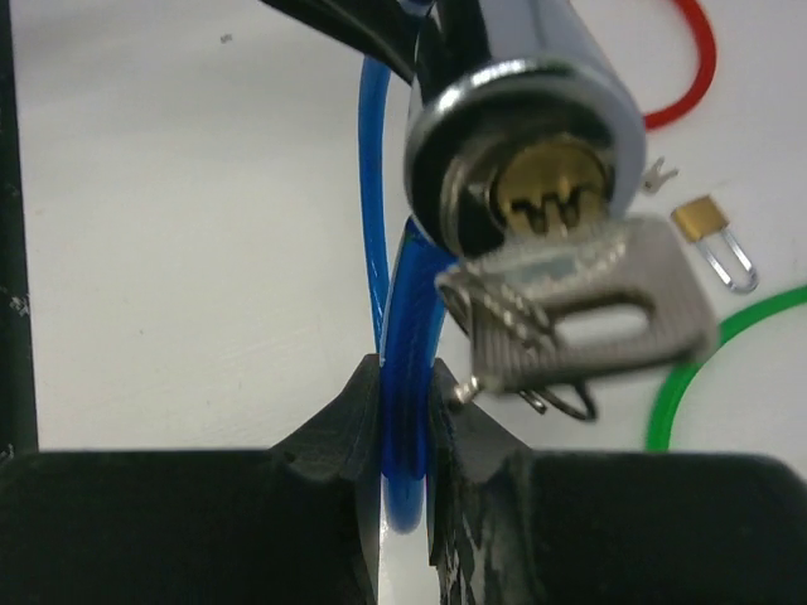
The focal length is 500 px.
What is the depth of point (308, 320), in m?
0.335
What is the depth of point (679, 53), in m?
0.410
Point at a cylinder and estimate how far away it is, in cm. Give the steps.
Pixel: (525, 122)
Edge pixels: (407, 128), (643, 128)
Apparent size = 643 − 407 = 236 px
Real size ≈ 3.4 cm
Depth = focal length × real size / apparent size = 500 × 3.4 / 236 = 7.2 cm
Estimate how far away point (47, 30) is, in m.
0.439
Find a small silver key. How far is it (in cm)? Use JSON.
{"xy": [653, 179], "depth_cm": 36.5}
